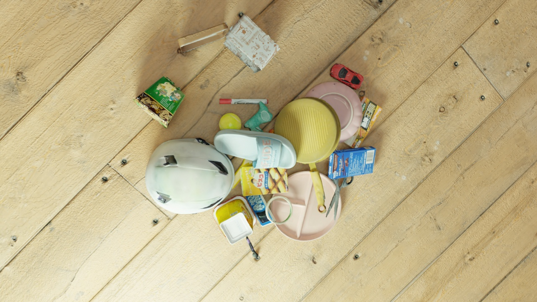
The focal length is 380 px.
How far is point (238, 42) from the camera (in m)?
0.973
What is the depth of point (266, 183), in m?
1.141
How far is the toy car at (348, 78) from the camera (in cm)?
117.4
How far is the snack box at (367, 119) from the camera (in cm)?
120.4
